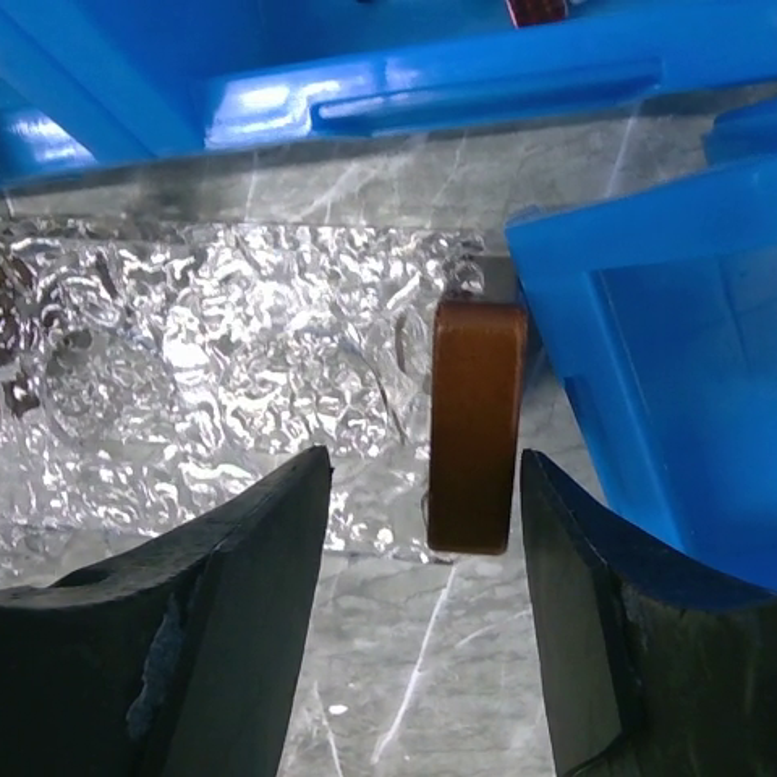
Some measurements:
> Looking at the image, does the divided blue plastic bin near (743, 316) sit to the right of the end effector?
yes
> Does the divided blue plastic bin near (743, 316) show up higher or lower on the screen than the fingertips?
higher
